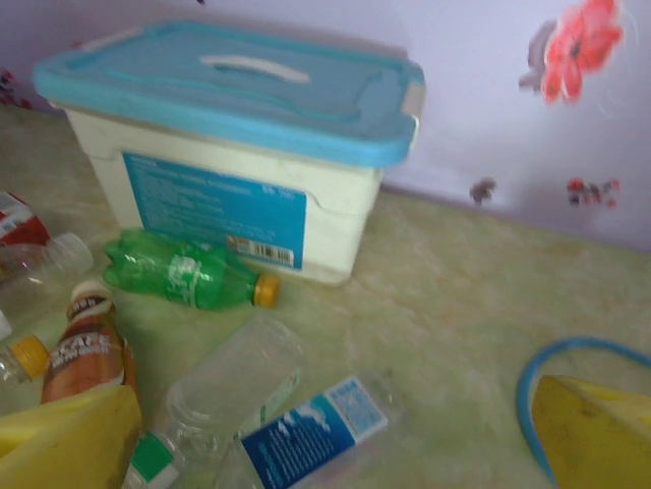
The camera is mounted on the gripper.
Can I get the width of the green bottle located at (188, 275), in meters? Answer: About 0.054 meters
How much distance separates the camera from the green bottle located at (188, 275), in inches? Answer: About 13.6 inches
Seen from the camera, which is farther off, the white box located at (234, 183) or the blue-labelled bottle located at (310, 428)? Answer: The white box
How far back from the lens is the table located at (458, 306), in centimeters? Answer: About 42.3 centimeters
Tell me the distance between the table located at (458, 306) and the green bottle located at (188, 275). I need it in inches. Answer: About 10.8 inches
